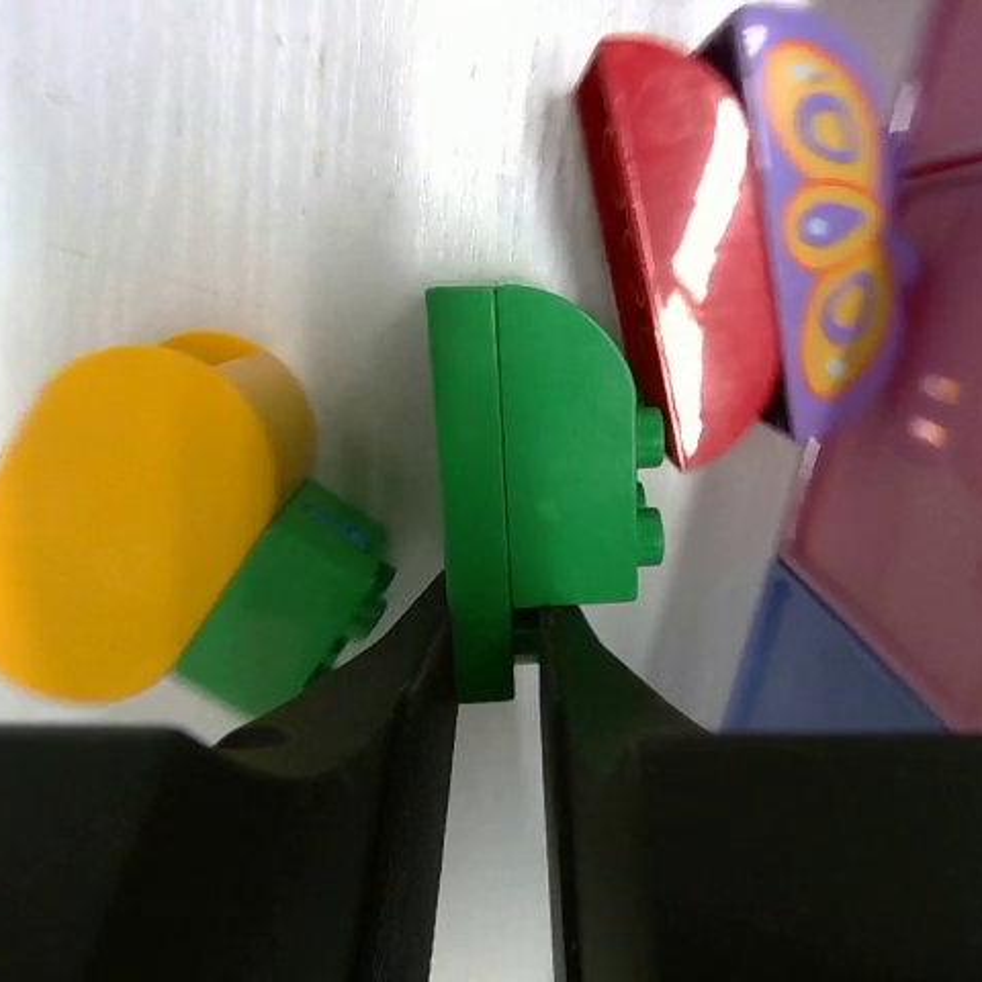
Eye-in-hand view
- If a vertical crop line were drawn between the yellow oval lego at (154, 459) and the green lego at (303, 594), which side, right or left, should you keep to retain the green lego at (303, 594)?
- Right
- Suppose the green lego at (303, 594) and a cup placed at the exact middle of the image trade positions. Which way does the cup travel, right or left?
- Left
